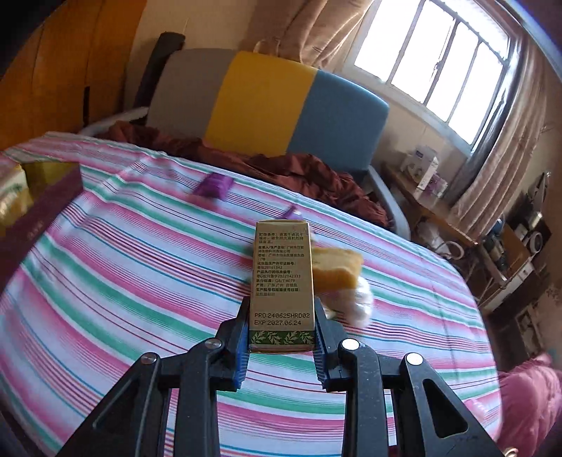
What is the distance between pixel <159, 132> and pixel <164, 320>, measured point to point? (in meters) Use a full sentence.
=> As the crow flies, pixel <159, 132> to pixel <164, 320> is 0.565 meters.
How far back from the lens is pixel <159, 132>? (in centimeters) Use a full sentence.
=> Seen from the camera, pixel <159, 132> lies at a depth of 49.3 centimeters.
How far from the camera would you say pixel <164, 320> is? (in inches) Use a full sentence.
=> Relative to the camera, pixel <164, 320> sits at a depth of 7.0 inches.
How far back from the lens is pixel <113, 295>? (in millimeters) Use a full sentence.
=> Pixel <113, 295> has a depth from the camera of 169 millimeters.
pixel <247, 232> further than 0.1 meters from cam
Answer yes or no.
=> yes
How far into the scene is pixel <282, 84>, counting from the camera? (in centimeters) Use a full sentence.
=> Measured from the camera, pixel <282, 84> is 72.8 centimeters away.
